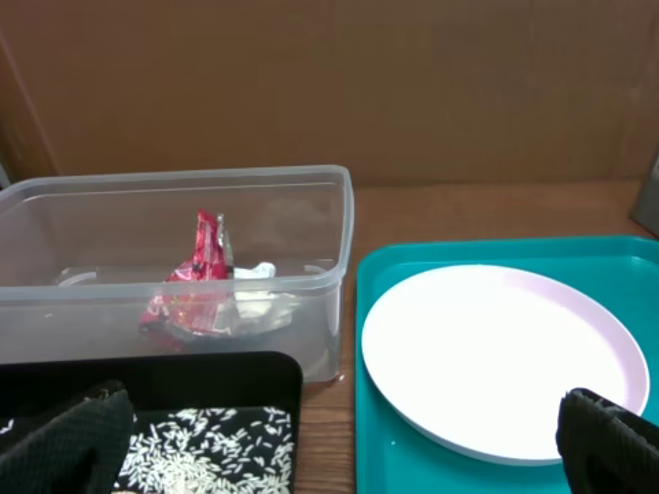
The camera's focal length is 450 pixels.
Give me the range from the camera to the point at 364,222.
Roughly 52.6 centimetres
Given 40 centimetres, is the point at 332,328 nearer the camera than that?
Yes
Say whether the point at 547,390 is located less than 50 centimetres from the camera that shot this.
Yes
